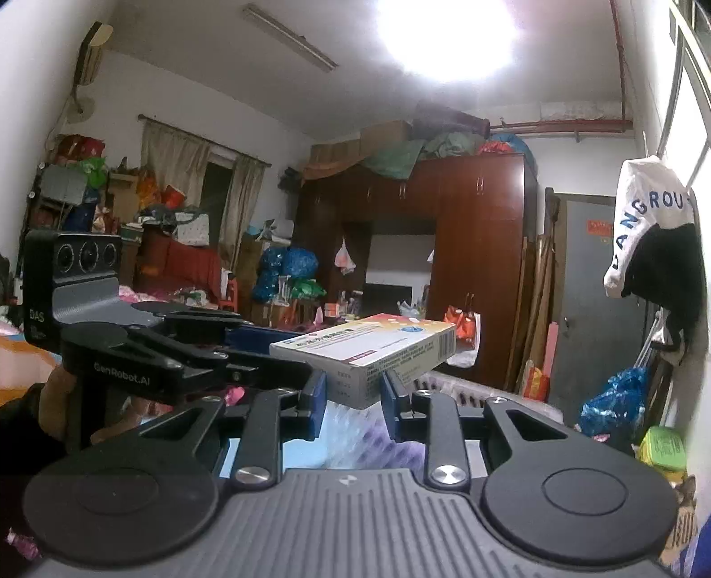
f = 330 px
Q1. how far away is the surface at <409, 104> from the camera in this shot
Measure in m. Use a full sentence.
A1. The range from the camera to the surface at <409, 104> is 3.33 m.

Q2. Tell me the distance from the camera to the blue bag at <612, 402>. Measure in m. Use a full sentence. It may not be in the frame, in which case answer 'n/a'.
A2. The scene depth at the blue bag at <612, 402> is 1.15 m.

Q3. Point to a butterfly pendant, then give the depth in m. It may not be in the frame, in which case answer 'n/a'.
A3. n/a

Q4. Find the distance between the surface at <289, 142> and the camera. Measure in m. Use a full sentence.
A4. The camera's distance to the surface at <289, 142> comes out to 4.29 m.

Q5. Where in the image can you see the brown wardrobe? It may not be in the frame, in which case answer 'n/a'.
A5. <473, 249>

